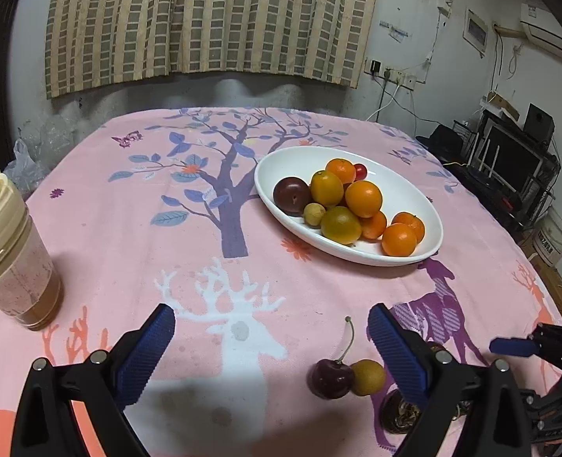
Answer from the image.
| depth to the spot at pixel <200, 343> | 0.15 m |
| nearer item, the cherry at <330, 379> vs the plate at <411, 186> | the cherry |
| depth to the bench at <89, 225> | 0.21 m |
| the small red fruit at <360, 171> z-depth | 0.35 m |
| measured depth of the oranges at <363, 198> | 0.22 m |
| the spot at pixel <65, 230> camera depth | 0.20 m |
| Euclidean the plate at <411, 186>–the bench at <89, 225> | 0.45 m |
